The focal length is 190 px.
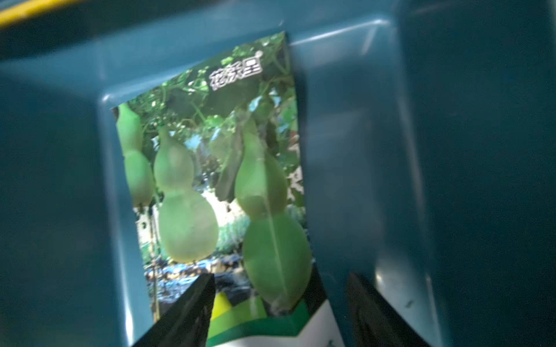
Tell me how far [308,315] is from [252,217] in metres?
0.053

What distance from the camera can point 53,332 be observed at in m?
0.094

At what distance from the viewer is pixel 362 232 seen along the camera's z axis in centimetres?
10.0

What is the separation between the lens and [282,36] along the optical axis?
98mm

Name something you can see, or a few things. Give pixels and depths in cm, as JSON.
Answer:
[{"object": "green seed bag", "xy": [210, 180], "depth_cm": 10.4}]

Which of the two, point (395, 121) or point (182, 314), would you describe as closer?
point (182, 314)

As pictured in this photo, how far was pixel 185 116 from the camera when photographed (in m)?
0.107

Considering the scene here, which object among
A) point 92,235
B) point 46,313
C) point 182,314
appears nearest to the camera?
point 182,314

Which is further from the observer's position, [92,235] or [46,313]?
[92,235]

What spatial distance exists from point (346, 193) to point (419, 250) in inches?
1.69

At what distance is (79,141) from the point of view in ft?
0.376

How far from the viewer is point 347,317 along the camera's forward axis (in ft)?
0.323

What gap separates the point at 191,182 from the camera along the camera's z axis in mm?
107

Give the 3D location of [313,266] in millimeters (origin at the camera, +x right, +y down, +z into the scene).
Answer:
(18, 45, 101)

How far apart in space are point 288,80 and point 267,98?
0.013 meters

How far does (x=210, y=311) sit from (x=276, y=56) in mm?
119

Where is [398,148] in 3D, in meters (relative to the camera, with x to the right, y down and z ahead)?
(0.061, -0.011, 0.099)

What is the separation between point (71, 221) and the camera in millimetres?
107
